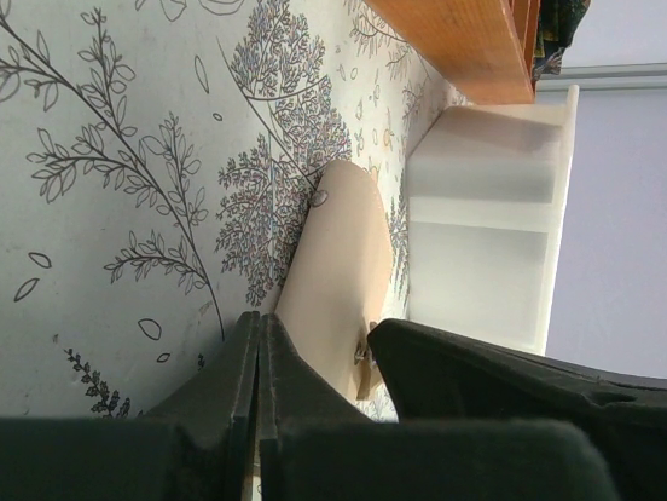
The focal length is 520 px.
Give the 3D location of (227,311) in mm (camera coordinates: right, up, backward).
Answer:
(-29, -17, -140)

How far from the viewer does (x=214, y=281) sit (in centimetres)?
13.2

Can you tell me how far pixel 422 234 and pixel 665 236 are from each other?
58.8 centimetres

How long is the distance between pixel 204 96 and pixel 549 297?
229 mm

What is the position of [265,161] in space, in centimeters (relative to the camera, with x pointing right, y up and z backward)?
(-2.0, 2.6, -15.0)

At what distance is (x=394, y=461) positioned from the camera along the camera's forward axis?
0.106ft

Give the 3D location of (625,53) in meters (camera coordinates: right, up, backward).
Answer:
(0.403, 0.274, -0.779)

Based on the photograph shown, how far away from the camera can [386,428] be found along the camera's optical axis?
0.111ft

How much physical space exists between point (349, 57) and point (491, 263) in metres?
0.148

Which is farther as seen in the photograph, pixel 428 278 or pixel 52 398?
pixel 428 278

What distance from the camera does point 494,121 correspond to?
1.070ft

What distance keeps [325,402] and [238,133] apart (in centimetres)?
7.9

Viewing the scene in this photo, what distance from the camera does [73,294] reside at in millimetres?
90

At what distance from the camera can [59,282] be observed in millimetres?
87

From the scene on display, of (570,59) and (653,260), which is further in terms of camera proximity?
(570,59)

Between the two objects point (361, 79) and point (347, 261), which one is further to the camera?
point (361, 79)

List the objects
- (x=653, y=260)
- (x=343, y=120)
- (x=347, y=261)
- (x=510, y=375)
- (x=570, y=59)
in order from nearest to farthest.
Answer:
1. (x=510, y=375)
2. (x=347, y=261)
3. (x=343, y=120)
4. (x=653, y=260)
5. (x=570, y=59)

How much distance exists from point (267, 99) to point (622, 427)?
0.115m

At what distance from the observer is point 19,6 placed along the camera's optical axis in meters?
0.074

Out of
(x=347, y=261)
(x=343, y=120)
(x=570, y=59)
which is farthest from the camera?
(x=570, y=59)

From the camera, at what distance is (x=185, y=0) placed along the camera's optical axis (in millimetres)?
110

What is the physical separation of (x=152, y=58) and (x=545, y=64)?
14.92 inches

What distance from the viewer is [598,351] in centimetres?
73.9
